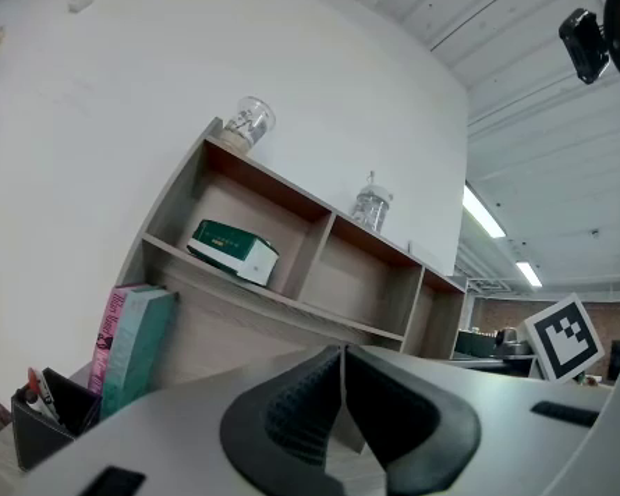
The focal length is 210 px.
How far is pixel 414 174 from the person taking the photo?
0.75m

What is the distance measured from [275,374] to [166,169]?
21.82 inches

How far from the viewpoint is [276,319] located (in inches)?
20.37

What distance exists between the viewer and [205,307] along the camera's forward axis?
463 mm

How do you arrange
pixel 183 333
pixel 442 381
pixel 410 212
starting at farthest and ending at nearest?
pixel 410 212 → pixel 183 333 → pixel 442 381

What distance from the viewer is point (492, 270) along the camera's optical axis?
330.7 cm

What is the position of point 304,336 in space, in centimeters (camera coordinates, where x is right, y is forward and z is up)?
(-1.8, 53.7, -23.4)

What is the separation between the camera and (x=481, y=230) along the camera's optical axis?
246.9 centimetres

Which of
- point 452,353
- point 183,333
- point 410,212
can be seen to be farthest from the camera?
point 410,212

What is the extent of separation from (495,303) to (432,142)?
17.900 feet

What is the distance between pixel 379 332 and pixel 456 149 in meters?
1.06

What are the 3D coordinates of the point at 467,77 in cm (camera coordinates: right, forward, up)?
(114.1, 105.6, 131.6)

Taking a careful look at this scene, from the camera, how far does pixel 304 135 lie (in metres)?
0.59

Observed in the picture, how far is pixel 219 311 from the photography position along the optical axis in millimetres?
473

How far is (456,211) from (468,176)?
1636 mm

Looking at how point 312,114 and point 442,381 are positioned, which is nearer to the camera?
point 442,381

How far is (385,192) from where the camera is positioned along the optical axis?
534 millimetres

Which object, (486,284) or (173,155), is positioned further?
(486,284)

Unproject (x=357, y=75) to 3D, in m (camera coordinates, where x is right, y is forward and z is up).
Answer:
(0.171, 0.702, 0.705)

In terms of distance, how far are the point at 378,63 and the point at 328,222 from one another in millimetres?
916

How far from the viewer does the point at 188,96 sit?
47.8cm

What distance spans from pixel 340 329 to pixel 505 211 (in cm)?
288.3

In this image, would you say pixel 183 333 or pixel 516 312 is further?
pixel 516 312
